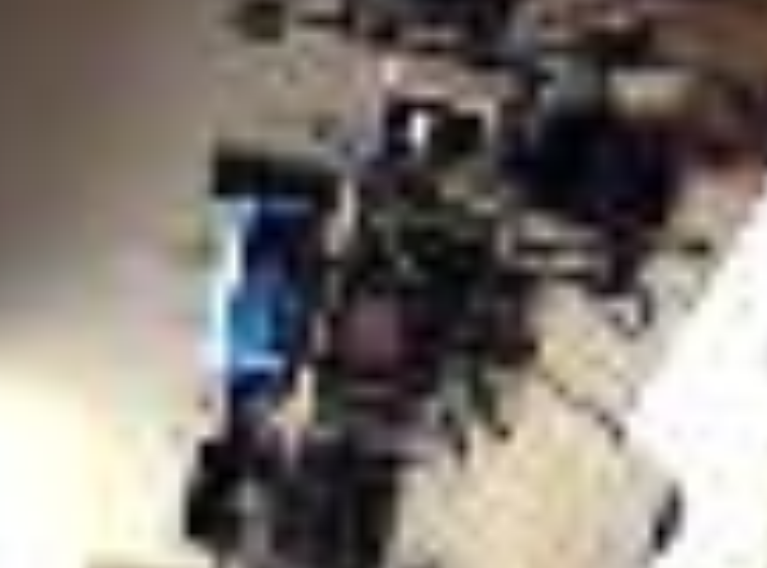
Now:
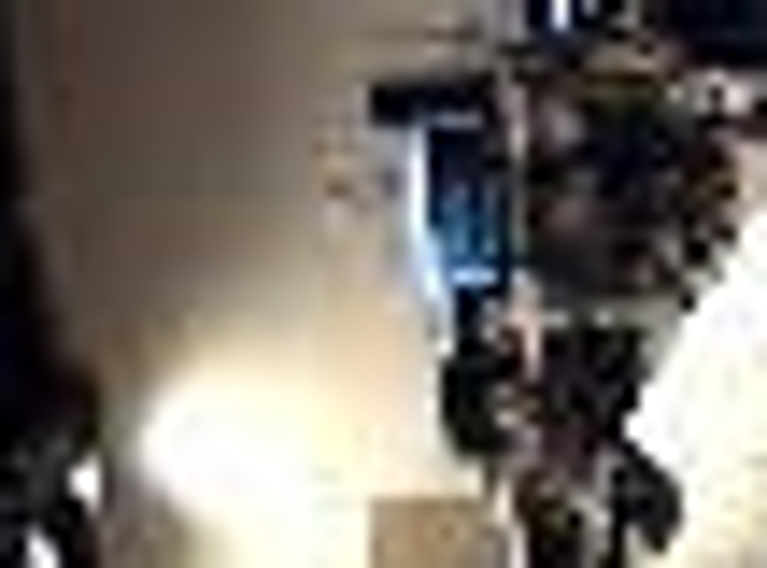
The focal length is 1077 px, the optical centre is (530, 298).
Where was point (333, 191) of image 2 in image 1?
[145, 247]
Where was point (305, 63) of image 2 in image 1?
[157, 115]
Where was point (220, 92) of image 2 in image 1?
[62, 118]
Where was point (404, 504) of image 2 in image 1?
out of view
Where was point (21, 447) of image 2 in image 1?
out of view
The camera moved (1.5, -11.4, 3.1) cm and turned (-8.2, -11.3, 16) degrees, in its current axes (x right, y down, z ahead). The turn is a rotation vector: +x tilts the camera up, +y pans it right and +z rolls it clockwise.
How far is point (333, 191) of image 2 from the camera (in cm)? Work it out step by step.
Same point in image 1: (145, 247)
Lens distortion: too large to triangulate
Depth by eye ≈ 606.6 cm
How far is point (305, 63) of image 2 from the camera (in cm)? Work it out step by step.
Same point in image 1: (157, 115)
Lens distortion: too large to triangulate
Depth by eye ≈ 597.5 cm
